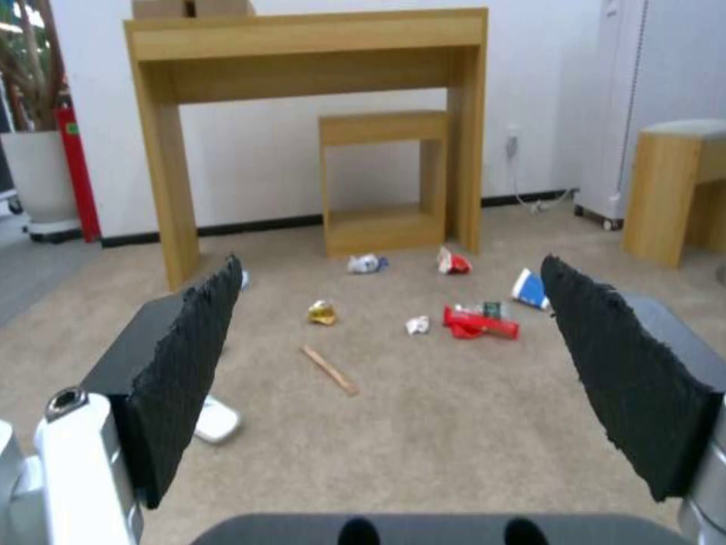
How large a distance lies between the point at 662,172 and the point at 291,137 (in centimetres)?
171.7

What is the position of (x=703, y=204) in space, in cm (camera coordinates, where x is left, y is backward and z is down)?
(-147.0, -155.6, -22.1)

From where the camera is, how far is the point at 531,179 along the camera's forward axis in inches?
89.93

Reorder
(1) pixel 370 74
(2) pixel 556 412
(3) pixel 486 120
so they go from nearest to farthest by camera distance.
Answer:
(2) pixel 556 412, (1) pixel 370 74, (3) pixel 486 120

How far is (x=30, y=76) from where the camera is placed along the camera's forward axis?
2107 mm

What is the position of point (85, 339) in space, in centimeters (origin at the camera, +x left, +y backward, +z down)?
(93.5, -122.4, 17.0)

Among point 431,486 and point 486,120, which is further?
point 486,120

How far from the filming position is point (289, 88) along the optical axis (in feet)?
5.634

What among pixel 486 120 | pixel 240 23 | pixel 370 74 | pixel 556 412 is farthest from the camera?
pixel 486 120

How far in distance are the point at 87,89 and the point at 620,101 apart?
102.87 inches

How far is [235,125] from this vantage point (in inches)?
77.99

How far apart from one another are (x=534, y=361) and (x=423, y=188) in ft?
3.635

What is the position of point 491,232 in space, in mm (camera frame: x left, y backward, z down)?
(-668, -1885, -156)

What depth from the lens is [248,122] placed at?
1985 mm

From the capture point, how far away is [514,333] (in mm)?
1077

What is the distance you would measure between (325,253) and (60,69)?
1841 millimetres

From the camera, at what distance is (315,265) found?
5.400 ft

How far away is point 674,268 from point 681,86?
0.725 m

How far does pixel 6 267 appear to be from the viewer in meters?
1.856

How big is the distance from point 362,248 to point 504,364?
2.867ft

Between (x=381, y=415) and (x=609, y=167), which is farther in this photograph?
(x=609, y=167)

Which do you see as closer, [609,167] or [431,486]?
[431,486]

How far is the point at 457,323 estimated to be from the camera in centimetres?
112.8
